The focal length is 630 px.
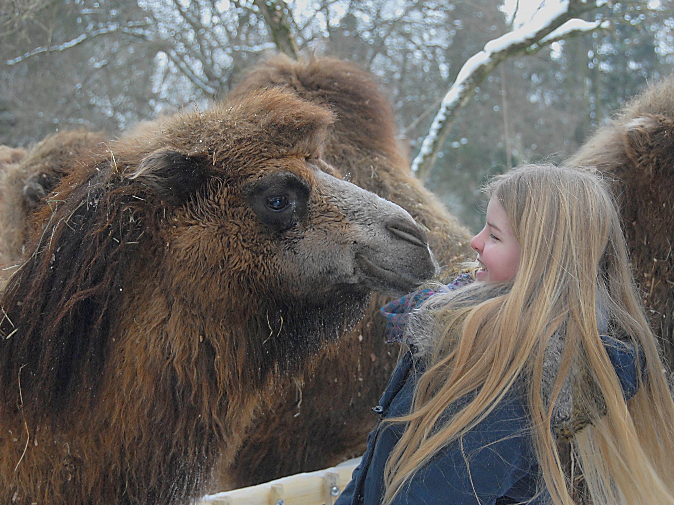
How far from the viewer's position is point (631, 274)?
214 cm

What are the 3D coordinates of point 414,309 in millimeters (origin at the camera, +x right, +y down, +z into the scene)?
(256, 191, 2094)

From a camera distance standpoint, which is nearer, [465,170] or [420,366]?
[420,366]

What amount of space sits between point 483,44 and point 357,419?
11.6m

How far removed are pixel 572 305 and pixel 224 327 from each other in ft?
3.90

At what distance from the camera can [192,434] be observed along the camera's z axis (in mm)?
2305

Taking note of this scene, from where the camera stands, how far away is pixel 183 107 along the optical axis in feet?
9.52

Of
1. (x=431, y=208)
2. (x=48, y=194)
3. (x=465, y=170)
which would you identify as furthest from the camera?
(x=465, y=170)

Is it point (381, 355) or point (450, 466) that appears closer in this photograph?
point (450, 466)

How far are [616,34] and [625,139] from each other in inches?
229

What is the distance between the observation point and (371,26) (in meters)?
11.1

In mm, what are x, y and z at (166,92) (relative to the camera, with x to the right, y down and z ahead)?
(-3159, -2958, 11793)

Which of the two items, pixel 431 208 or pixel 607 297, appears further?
pixel 431 208

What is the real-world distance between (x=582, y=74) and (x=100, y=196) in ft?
59.1

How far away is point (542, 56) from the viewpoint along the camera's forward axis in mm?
17287

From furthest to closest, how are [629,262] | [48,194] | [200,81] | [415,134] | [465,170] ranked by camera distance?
[465,170] > [415,134] > [200,81] > [48,194] > [629,262]

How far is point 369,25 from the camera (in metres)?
11.1

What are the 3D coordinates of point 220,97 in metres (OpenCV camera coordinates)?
(-1.14, -1.52, 6.23)

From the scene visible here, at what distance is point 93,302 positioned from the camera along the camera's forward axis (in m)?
2.25

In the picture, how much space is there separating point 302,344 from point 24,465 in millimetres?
1059

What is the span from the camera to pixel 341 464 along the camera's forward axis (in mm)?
3233

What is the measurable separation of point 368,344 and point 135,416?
130cm

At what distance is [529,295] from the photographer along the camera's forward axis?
6.26ft
